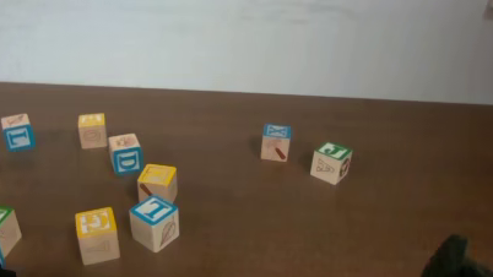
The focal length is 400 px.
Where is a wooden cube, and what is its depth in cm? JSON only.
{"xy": [97, 231], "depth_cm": 31.7}
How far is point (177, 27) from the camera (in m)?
0.60
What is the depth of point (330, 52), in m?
0.60
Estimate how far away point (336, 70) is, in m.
0.61
